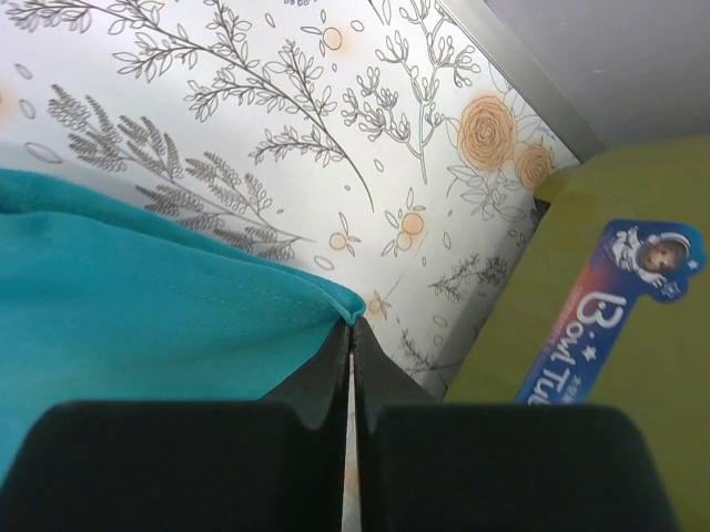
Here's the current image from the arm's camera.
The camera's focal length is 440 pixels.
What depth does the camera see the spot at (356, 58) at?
about 19.6 centimeters
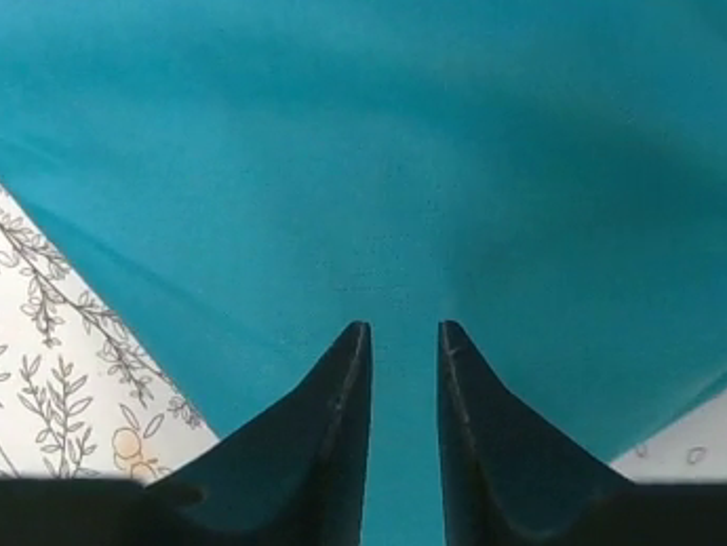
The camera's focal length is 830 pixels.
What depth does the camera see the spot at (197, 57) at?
about 19.7 centimeters
